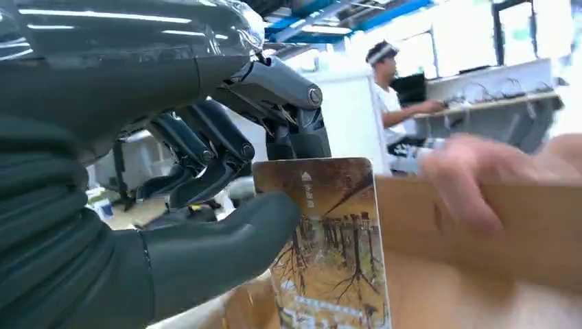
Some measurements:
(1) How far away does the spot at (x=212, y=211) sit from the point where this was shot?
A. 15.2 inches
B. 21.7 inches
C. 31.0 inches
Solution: B
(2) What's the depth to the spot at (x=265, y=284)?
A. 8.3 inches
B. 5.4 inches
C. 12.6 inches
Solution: A
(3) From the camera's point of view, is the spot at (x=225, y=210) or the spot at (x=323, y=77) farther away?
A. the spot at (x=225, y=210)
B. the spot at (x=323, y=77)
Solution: A
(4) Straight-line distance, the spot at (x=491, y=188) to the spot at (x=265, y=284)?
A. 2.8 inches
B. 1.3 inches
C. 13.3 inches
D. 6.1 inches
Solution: D
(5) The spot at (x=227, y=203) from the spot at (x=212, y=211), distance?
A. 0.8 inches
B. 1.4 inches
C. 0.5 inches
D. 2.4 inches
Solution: D
